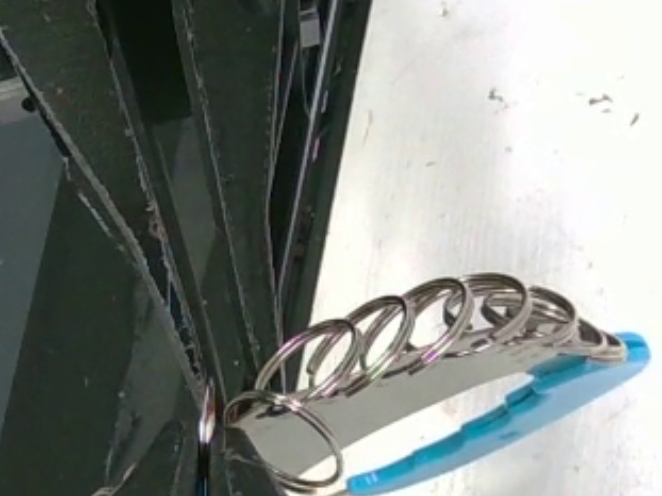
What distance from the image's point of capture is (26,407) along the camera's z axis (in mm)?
414

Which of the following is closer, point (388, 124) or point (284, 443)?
point (284, 443)

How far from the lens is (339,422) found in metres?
0.156

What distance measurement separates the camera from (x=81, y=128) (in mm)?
144

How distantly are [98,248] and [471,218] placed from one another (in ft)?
0.619

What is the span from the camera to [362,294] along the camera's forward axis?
37.6 cm

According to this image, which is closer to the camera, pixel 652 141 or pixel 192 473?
pixel 192 473

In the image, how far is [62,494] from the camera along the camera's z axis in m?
0.392

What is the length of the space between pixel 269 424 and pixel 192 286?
0.097ft

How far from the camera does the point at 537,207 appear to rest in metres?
0.364

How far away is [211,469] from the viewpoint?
0.396 ft

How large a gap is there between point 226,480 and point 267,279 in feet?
0.171

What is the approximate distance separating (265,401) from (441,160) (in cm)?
25.0

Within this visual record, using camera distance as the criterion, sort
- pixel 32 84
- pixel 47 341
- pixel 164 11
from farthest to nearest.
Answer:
pixel 47 341 > pixel 164 11 > pixel 32 84

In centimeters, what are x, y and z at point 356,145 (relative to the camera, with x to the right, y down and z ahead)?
(1.1, -4.6, 40.2)

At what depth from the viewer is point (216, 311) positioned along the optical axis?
164 millimetres

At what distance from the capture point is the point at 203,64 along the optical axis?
14.4cm

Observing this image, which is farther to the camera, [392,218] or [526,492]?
[392,218]

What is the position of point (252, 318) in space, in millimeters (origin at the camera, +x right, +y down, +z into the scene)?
(-15, 13, 156)

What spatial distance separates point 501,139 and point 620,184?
0.173 feet

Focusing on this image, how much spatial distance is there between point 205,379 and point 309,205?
9.71 inches

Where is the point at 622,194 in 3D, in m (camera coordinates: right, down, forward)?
(0.115, -0.020, 0.355)

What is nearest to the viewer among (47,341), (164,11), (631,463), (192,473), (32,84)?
(192,473)
